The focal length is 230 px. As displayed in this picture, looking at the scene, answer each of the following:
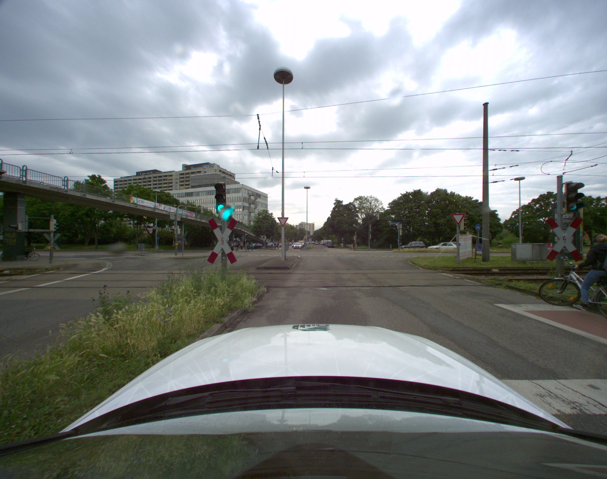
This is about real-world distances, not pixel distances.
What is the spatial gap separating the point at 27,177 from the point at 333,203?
196 ft

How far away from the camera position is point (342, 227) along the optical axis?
63.6 meters

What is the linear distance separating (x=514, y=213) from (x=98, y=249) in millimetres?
105290

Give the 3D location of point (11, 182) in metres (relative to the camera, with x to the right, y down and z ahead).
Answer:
(-20.68, -3.85, 15.86)

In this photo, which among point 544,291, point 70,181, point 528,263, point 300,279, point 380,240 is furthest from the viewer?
point 380,240

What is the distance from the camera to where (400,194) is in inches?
2177

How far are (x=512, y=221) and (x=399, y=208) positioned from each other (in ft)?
100

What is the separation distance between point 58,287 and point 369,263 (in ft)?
49.6

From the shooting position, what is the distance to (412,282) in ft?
28.3

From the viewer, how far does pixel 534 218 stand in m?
52.1

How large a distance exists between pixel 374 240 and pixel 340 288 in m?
56.2

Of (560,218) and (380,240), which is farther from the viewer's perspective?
(380,240)

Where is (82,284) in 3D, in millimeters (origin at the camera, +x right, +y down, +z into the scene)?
(-8459, 1738, 8532)

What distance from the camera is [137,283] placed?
8977 mm

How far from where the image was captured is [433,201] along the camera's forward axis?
52497 millimetres

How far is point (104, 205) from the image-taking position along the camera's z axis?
23.8m

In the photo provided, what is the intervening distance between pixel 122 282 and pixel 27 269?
35.1 ft

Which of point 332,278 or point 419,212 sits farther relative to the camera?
point 419,212

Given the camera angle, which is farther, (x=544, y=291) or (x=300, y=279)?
(x=300, y=279)

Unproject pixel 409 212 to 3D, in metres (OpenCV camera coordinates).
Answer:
(22.83, -5.80, 50.92)

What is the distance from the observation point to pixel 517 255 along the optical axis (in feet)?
49.5

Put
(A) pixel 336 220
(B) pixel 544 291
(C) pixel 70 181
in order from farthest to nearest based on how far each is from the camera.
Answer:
1. (A) pixel 336 220
2. (C) pixel 70 181
3. (B) pixel 544 291

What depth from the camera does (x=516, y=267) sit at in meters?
14.0
